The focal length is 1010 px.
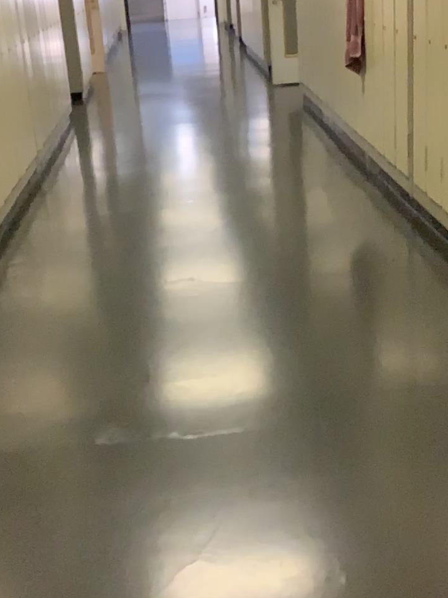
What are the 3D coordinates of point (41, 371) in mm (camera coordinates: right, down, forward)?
(-693, 275, 3841)

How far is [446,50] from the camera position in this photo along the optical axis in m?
4.58

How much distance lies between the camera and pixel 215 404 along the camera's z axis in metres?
3.44

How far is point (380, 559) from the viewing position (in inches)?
98.2

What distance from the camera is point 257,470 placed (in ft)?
9.80

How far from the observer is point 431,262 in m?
4.67

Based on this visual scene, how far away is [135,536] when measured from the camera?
2695 millimetres

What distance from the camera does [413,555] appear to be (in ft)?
8.19

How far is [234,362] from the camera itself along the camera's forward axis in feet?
12.4

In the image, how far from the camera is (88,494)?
9.64 feet

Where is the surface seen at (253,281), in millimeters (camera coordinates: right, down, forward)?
(134, -79, 4627)
